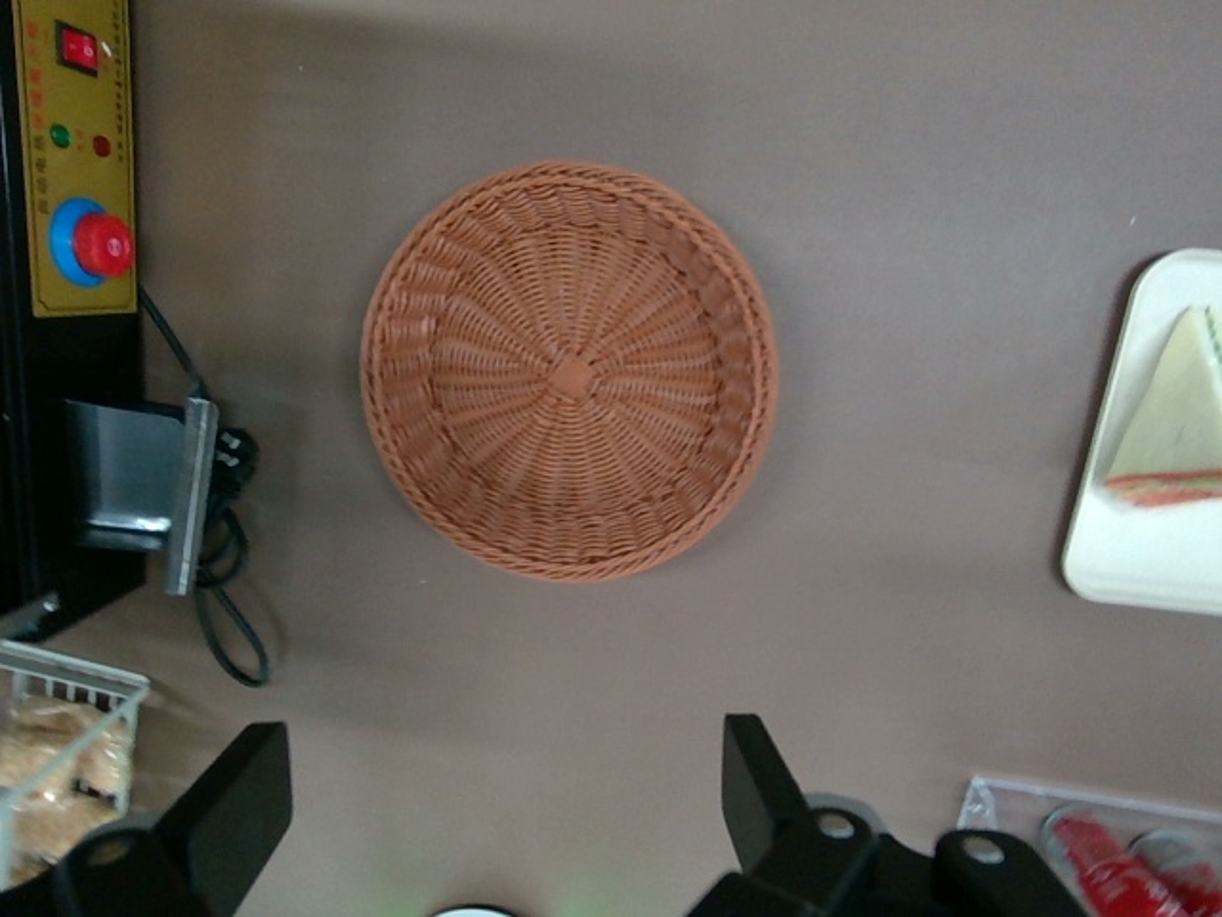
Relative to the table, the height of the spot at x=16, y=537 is 5.4 inches.
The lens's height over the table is 22.5 inches.
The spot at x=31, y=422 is 4.7 inches above the table.
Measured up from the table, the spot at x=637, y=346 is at 0.7 inches.
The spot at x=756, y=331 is 2.4 inches above the table.
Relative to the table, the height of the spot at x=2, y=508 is 5.7 inches.
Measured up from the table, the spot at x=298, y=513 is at 0.0 inches.
